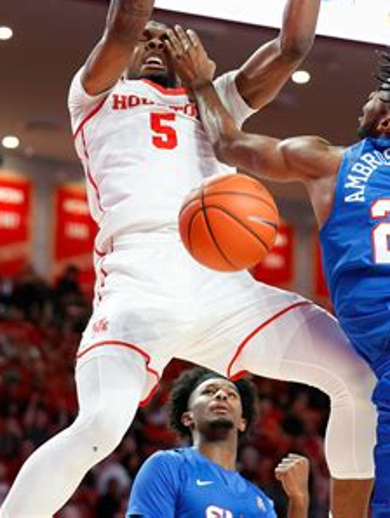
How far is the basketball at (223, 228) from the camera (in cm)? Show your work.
Edge pixels: (178, 222), (280, 222)
Real size: about 31.0 cm
Apparent size = 280 - 178 = 102 px
Focal length: about 1520 px
Depth = focal length * real size / apparent size = 1520 * 31.0 / 102 = 462.0 cm
